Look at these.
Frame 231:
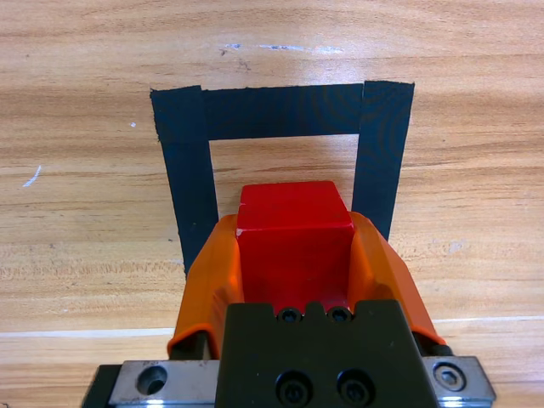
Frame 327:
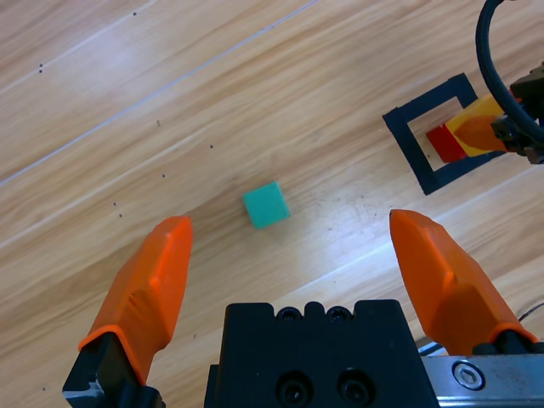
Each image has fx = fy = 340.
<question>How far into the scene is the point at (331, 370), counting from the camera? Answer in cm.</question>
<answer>6.6</answer>
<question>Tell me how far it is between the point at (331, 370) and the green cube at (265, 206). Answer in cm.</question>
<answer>28.5</answer>
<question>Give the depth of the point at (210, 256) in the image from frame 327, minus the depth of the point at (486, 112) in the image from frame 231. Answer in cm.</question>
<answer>26.1</answer>
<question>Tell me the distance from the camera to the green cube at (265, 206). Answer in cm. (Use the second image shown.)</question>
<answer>34.8</answer>
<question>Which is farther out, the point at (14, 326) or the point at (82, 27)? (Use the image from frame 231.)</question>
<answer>point at (14, 326)</answer>
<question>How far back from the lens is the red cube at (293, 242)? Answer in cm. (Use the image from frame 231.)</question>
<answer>11.6</answer>
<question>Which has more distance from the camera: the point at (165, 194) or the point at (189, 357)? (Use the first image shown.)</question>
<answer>point at (165, 194)</answer>
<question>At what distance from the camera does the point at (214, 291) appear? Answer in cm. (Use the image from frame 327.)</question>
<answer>39.5</answer>
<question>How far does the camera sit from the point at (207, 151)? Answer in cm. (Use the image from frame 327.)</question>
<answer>39.5</answer>
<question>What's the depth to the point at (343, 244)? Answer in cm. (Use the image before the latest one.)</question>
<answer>11.7</answer>
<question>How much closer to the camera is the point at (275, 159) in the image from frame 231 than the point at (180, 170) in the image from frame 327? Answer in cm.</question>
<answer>25.4</answer>
